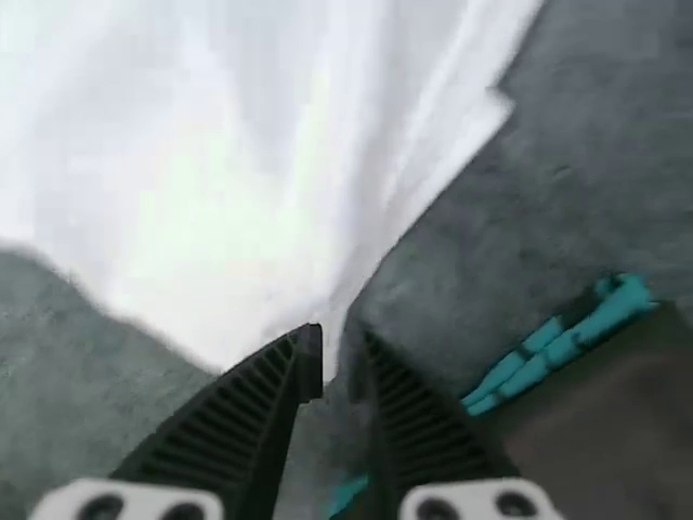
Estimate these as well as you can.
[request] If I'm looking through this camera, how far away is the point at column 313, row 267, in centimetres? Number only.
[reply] 19.1
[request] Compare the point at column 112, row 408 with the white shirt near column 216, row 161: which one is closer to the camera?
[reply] white shirt near column 216, row 161
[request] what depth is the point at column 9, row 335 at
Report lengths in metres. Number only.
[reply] 0.195
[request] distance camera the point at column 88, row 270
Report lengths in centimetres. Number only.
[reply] 18.7
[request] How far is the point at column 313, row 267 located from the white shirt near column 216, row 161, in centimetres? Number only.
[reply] 5.3
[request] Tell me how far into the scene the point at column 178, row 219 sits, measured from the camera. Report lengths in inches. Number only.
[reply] 7.2
